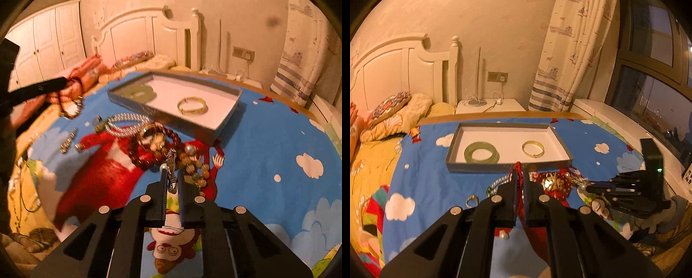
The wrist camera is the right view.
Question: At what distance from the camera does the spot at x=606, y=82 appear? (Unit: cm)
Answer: 80.8 centimetres

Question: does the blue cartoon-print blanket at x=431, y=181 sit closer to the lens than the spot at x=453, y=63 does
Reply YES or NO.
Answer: YES

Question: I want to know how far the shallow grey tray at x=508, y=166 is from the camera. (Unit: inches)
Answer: 10.5 inches

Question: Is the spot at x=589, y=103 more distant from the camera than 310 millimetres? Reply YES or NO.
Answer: YES

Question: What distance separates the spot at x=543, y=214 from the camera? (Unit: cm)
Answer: 6.9 centimetres

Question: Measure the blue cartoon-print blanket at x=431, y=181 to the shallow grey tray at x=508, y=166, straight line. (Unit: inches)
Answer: 6.7 inches

